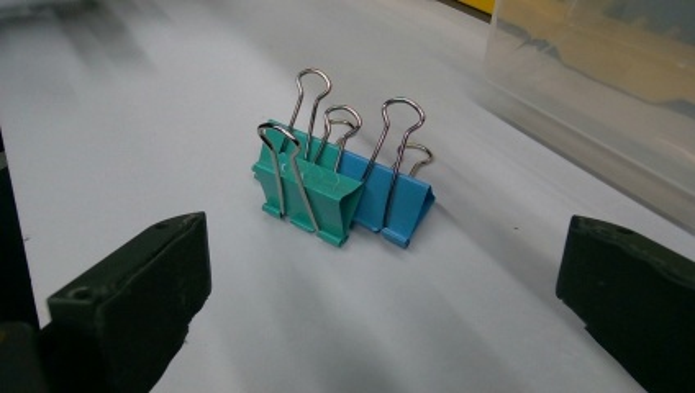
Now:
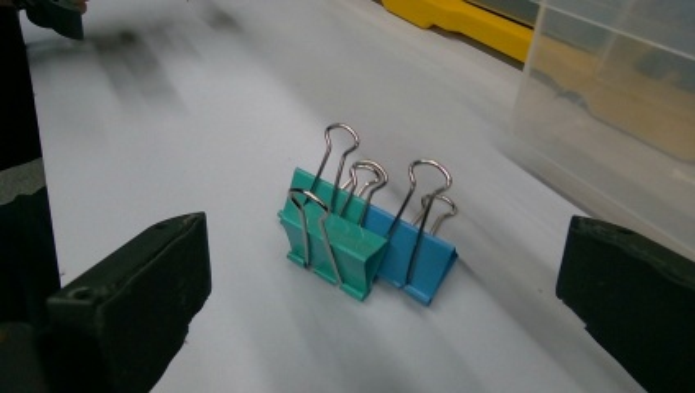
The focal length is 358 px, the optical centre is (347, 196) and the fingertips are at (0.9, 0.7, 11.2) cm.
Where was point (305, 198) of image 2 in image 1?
[279, 142]
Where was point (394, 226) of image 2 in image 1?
[369, 169]
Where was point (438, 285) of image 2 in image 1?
[415, 227]
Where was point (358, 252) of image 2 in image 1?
[333, 194]
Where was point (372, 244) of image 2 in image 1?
[348, 186]
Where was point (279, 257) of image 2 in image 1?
[254, 210]
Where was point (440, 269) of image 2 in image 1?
[416, 210]
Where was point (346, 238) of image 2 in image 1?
[321, 182]
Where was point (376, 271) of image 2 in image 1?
[352, 215]
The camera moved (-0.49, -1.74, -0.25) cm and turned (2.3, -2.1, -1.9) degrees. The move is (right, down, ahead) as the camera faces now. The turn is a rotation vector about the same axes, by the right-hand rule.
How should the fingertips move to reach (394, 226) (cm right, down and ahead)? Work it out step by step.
In image 1: (369, 169)
Lens distortion: small
With the camera's turn undone = (369, 169) rotated by (-2.3, 2.1, 1.9) degrees = (383, 184)
Shift in y = 184 - 226 = -42 px
Pixels from centre = 184 - 196 = -12 px
Depth = (focal length * move down - pixels from centre * move ahead) / shift = (358 * (-1.74) - (-12) * (-0.25)) / (-42) = (-622.92 - 3) / (-42) = -625.92 / (-42) = 14.9 cm
Right of the camera = (x - centre x) * depth / focal length = (394 - 347) * 14.9 / 358 = 2.0 cm
Down from the camera = (y - centre y) * depth / focal length = (226 - 196) * 14.9 / 358 = 1.2 cm
From the fingertips = (right, down, depth) - fingertips = (2.0, 1.2, 14.9) - (0.9, 0.7, 11.2) = (1.1, 0.5, 3.7) cm
Would the fingertips close on that exact spot? no
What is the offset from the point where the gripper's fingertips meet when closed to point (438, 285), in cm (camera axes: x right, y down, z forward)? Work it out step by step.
In image 1: (415, 227)
Lens distortion: small
With the camera's turn undone = (415, 227) rotated by (-2.3, 2.1, 1.9) degrees = (428, 244)
Shift in y = 244 - 285 = -41 px
Pixels from centre = 244 - 196 = 48 px
Depth = (focal length * move down - pixels from centre * move ahead) / shift = (358 * (-1.74) - 48 * (-0.25)) / (-41) = (-622.92 - (-12)) / (-41) = -610.92 / (-41) = 14.9 cm
Right of the camera = (x - centre x) * depth / focal length = (438 - 347) * 14.9 / 358 = 3.8 cm
Down from the camera = (y - centre y) * depth / focal length = (285 - 196) * 14.9 / 358 = 3.7 cm
From the fingertips = (right, down, depth) - fingertips = (3.8, 3.7, 14.9) - (0.9, 0.7, 11.2) = (2.9, 3.0, 3.7) cm
Would the fingertips close on that exact spot? no
